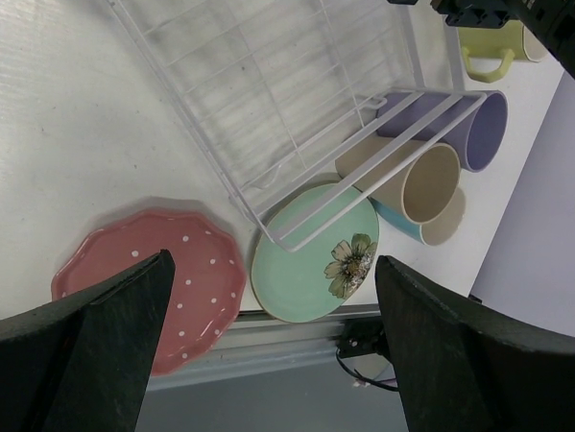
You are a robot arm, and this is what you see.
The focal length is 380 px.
Of the pink dotted plate seen at (202, 281) and the mint-green plate seen at (314, 257), nearest the camera position is the pink dotted plate.
From the lens, the spot at (62, 138) is about 0.318 m away.
From where the picture was taken, the spot at (433, 274) is about 0.680 m away.
The image puts the spot at (425, 119) at a depth of 0.390 m.
The distance separating the pink dotted plate seen at (202, 281) and the mint-green plate seen at (314, 257) is roughly 0.155 m.
